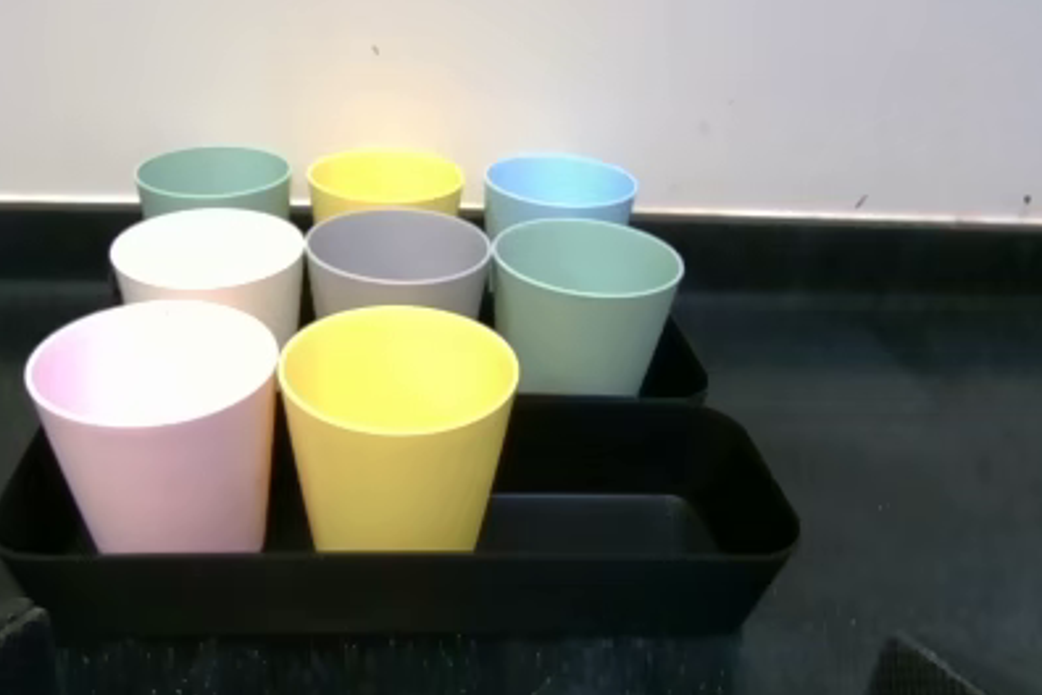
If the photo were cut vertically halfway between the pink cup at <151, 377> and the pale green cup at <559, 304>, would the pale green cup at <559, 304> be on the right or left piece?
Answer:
Right
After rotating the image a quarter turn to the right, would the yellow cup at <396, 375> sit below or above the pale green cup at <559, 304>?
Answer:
Above
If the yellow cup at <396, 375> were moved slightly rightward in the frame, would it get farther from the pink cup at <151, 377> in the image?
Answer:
Yes
